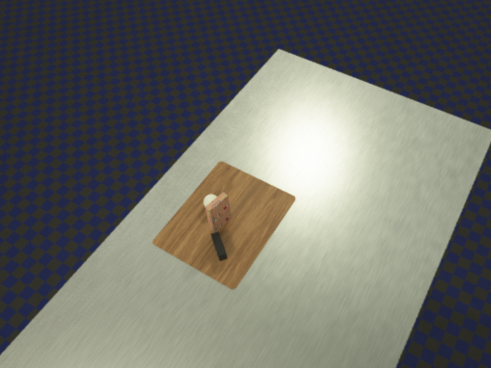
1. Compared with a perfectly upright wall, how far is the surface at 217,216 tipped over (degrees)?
0
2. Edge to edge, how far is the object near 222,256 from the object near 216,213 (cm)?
1.7
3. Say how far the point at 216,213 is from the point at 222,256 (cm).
11.1
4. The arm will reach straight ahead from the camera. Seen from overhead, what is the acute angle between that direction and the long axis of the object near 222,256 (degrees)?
15
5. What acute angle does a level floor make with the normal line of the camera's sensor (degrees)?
54
